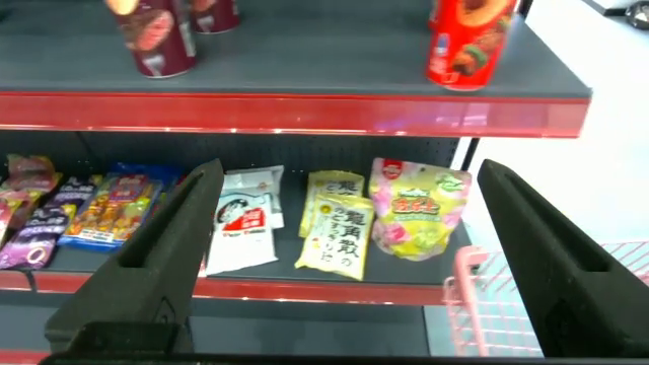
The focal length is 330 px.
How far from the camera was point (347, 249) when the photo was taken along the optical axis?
0.662 metres

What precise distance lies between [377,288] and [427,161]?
0.331m

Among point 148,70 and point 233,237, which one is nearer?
point 148,70

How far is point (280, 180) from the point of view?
0.824m

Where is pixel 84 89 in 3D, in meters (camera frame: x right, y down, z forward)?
(-0.250, -0.100, 0.348)

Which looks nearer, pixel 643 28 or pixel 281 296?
pixel 281 296

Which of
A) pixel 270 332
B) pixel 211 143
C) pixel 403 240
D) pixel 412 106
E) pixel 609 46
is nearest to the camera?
pixel 412 106

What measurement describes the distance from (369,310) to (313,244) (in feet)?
1.445

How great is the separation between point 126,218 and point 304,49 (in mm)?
561

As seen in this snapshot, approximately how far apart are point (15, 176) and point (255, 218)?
66.8 cm

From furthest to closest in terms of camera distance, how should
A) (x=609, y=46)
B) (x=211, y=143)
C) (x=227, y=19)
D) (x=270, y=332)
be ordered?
(x=609, y=46)
(x=270, y=332)
(x=211, y=143)
(x=227, y=19)

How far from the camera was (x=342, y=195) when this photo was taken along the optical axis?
0.758 meters

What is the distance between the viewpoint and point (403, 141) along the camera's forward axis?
76.3 cm

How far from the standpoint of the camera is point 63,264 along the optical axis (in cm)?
67.7

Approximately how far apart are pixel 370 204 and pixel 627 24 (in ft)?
11.223

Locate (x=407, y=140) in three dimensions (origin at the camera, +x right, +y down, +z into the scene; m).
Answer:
(0.198, -0.100, 0.760)

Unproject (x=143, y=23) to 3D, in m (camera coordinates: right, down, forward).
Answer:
(-0.173, -0.157, 0.321)

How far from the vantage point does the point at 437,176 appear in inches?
22.55

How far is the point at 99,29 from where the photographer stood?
0.472 m

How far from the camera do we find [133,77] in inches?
14.13

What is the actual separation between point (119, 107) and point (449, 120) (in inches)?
13.83

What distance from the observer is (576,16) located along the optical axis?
2.785 m

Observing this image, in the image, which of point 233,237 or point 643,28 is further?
point 643,28
